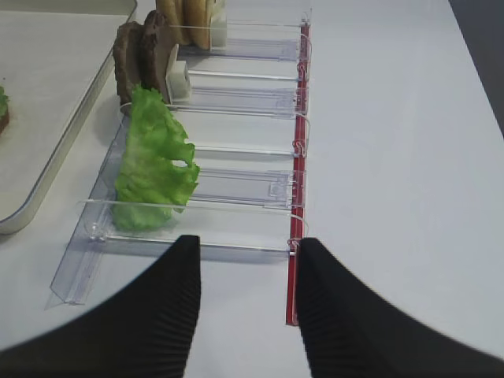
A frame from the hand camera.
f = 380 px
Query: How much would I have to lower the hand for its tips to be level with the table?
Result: approximately 0.175 meters
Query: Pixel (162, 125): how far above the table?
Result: approximately 0.086 meters
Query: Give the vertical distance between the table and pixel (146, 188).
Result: approximately 0.040 meters
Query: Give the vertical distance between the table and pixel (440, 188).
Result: approximately 0.000 meters
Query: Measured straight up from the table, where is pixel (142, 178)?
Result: approximately 0.046 meters
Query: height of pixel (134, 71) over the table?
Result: approximately 0.071 meters
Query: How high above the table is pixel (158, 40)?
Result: approximately 0.083 meters
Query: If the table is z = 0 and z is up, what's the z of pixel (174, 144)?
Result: approximately 0.079 meters
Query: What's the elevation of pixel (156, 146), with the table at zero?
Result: approximately 0.072 meters
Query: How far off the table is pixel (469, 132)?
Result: approximately 0.000 meters
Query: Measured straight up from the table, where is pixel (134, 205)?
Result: approximately 0.026 meters
